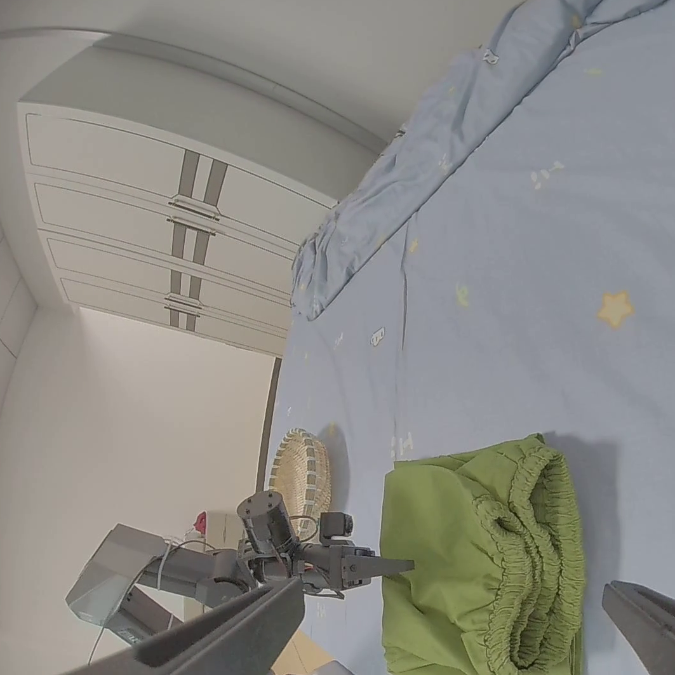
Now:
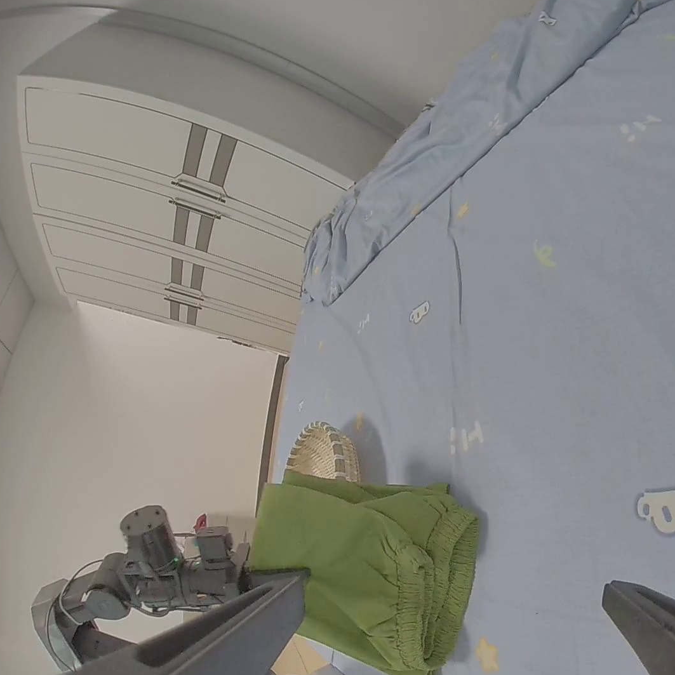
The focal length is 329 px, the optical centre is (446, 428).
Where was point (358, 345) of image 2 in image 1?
[333, 361]
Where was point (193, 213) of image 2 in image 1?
[190, 230]
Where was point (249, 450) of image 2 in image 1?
[248, 450]
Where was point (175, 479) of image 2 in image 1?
[176, 479]
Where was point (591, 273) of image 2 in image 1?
[490, 313]
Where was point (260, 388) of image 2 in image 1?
[257, 390]
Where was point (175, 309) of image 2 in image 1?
[175, 317]
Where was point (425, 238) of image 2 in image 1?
[386, 268]
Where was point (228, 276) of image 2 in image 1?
[224, 287]
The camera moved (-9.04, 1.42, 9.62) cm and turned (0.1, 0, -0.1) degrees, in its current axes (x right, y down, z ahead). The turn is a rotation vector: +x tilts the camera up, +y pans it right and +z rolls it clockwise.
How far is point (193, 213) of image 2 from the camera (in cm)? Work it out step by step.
Match in image 1: (190, 230)
Lens distortion: too large to triangulate
Depth ≈ 104.8 cm
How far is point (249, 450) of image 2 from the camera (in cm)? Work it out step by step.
Match in image 1: (248, 450)
Lens distortion: too large to triangulate
Depth ≈ 322.3 cm
